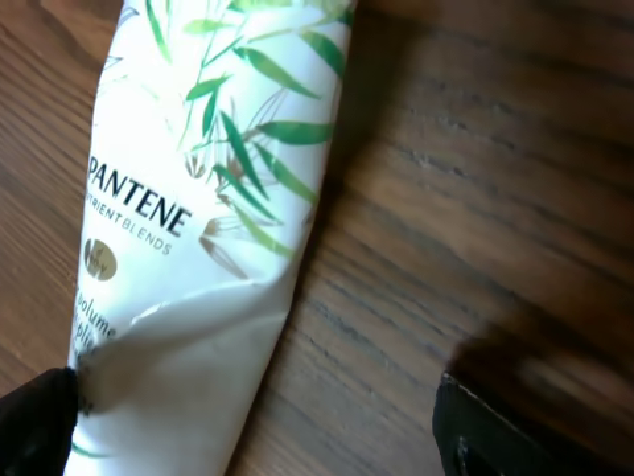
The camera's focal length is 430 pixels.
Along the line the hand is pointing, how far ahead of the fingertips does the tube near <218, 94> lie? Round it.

1 cm

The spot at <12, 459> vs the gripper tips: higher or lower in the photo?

lower

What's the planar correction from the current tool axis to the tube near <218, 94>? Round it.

left 1 cm, up 6 cm

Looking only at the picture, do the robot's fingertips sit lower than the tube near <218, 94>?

yes

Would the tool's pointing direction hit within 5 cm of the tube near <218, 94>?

no

